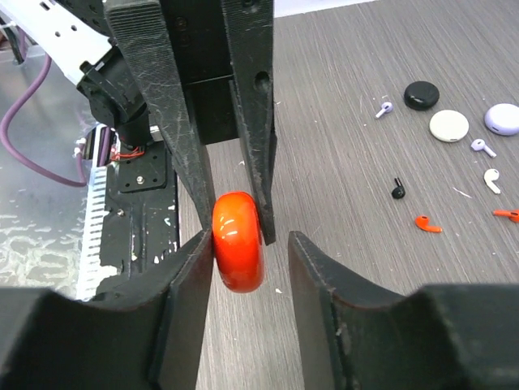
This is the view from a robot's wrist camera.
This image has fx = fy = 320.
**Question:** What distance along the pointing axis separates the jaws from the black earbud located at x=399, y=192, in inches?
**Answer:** Approximately 7.3 inches

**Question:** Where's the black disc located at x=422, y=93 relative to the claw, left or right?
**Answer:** Right

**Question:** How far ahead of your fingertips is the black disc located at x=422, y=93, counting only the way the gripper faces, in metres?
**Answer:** Approximately 0.334 metres

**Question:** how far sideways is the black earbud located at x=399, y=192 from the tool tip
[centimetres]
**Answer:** 18.7 centimetres right

